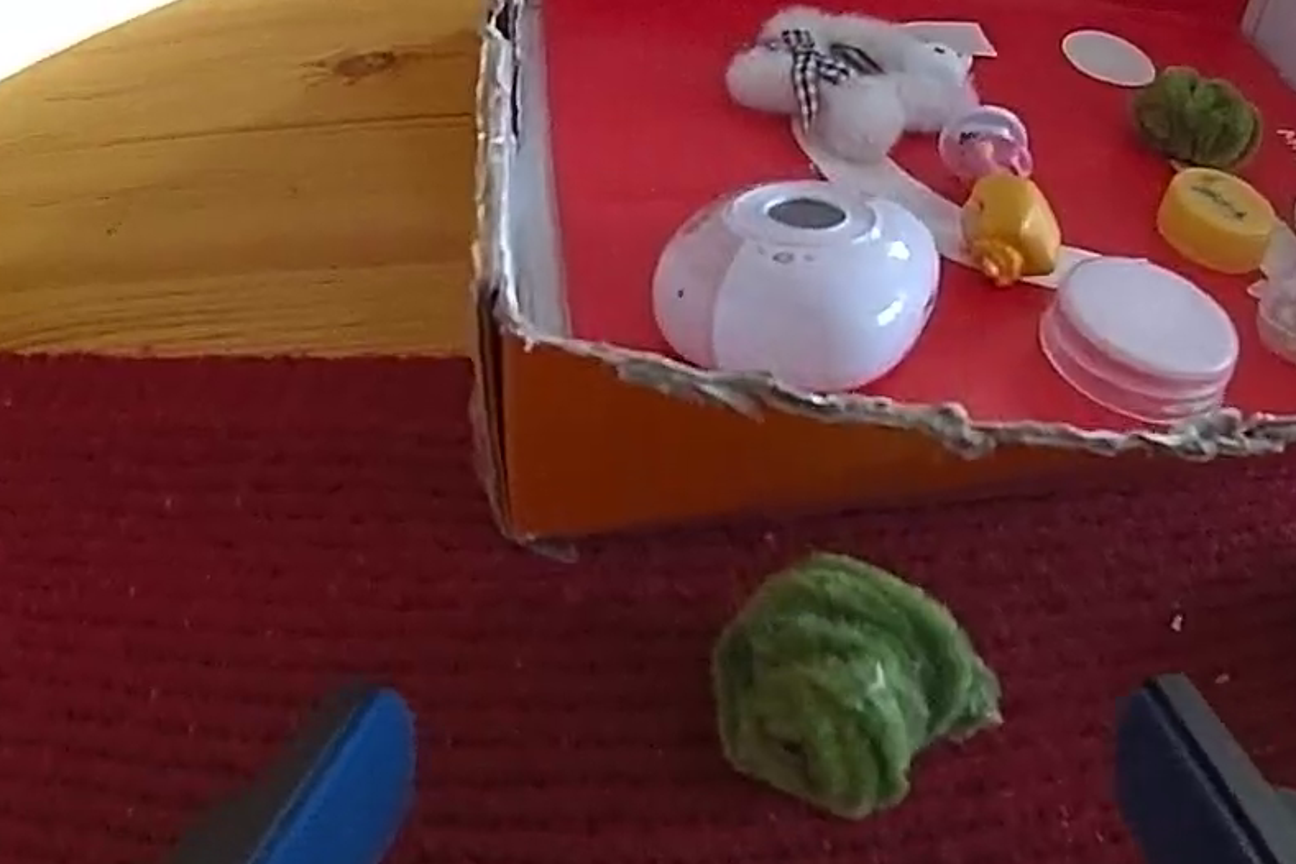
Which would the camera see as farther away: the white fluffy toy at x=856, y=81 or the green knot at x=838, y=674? white fluffy toy
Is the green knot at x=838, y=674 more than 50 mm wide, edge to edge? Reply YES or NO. NO
